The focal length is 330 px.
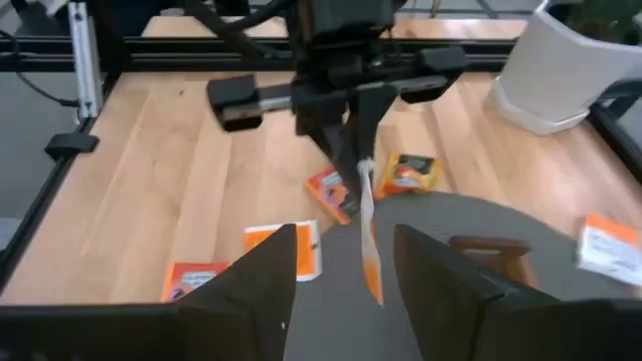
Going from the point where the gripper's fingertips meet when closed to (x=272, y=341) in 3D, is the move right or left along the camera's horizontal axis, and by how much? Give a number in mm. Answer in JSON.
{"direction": "left", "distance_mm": 21}

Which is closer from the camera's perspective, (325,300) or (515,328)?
(515,328)

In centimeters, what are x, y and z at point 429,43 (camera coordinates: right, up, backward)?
(19.6, 24.4, -56.8)

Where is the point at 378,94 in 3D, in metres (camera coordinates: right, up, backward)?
(0.041, 0.060, -0.222)

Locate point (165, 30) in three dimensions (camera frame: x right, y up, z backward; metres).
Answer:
(-0.277, 0.275, -0.584)

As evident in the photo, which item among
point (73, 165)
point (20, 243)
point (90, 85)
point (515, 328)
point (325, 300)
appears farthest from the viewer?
point (90, 85)

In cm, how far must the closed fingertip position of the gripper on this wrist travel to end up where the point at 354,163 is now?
12.0

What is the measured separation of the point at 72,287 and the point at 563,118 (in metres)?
0.620

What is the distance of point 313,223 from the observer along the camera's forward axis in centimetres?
35.9

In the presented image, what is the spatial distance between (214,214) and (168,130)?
0.520 ft

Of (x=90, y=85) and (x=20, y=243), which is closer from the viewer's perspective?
(x=20, y=243)

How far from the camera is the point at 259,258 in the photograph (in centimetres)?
7.7

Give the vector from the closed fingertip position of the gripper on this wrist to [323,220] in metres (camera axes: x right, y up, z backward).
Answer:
(-0.005, -0.024, -0.256)

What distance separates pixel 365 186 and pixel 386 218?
16.1 cm

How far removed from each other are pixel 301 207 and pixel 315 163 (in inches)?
2.65

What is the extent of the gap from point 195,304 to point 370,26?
0.182m

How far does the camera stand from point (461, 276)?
0.228ft

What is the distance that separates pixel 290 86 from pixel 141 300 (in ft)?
0.800

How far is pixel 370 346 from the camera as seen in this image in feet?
0.942

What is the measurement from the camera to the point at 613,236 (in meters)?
0.363

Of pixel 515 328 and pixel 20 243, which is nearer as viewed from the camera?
pixel 515 328

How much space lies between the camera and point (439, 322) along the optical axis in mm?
77

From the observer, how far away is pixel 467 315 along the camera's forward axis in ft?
0.214

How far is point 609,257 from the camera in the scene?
1.132 feet

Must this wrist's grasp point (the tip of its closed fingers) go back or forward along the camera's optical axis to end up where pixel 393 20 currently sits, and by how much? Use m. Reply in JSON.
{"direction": "forward", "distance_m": 0.078}

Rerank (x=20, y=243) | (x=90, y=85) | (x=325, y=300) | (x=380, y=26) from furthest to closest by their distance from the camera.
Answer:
(x=90, y=85), (x=20, y=243), (x=325, y=300), (x=380, y=26)

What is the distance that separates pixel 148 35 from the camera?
575 millimetres
